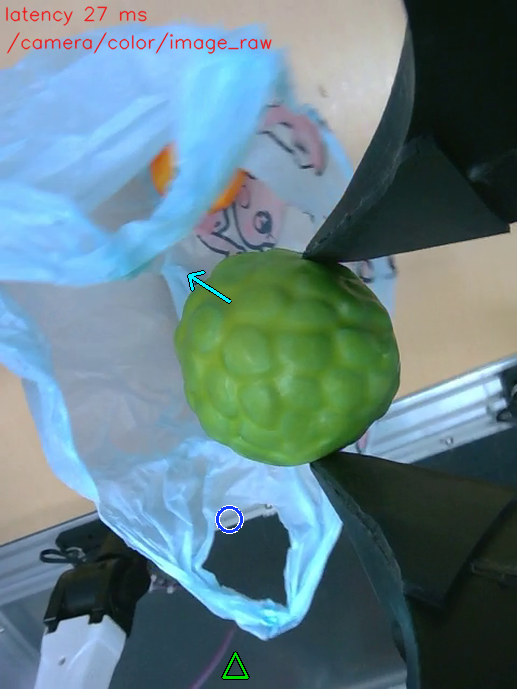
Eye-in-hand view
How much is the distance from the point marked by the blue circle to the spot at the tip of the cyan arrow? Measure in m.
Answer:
Roughly 0.325 m.
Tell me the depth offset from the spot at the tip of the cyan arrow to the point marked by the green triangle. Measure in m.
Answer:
The point marked by the green triangle is 0.224 m farther back.
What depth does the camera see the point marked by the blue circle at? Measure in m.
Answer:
Estimated at 0.553 m.
